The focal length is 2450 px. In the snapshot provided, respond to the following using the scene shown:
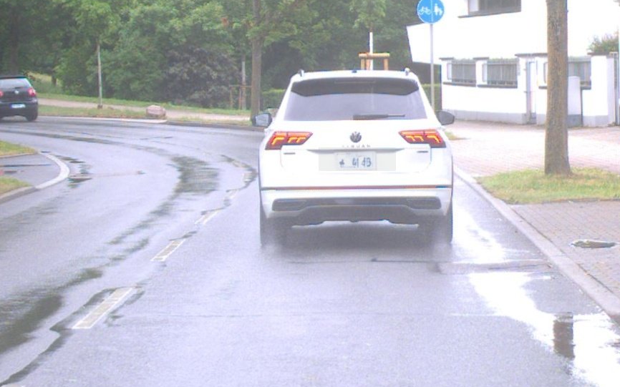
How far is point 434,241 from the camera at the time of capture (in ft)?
70.6

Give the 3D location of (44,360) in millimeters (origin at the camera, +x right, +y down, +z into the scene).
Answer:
(-1511, 940, 14027)

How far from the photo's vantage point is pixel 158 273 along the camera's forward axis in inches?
825

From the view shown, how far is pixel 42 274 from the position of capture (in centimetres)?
2095

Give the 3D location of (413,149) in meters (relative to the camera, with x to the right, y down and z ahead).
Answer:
(0.92, -0.39, 21.79)

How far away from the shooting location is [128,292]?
19.2 meters

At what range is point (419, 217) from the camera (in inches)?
856

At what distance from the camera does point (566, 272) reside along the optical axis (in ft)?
67.8

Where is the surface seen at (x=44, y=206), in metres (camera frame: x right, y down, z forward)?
(-3.80, 0.18, 35.18)

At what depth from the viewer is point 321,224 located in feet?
71.5

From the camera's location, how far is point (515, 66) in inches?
2958

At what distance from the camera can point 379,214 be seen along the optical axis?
852 inches
